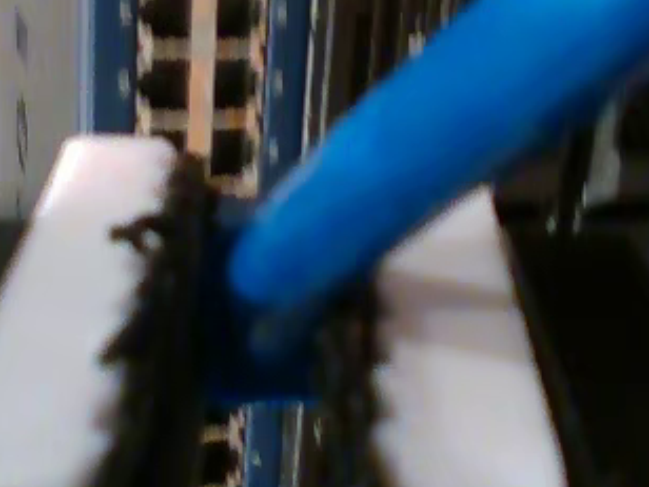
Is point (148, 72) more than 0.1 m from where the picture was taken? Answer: yes
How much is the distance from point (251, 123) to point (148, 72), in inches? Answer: 0.9
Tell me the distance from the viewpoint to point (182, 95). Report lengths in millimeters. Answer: 256
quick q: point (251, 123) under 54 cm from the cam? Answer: yes
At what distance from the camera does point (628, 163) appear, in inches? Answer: 10.7
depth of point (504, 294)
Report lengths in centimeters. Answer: 8.4
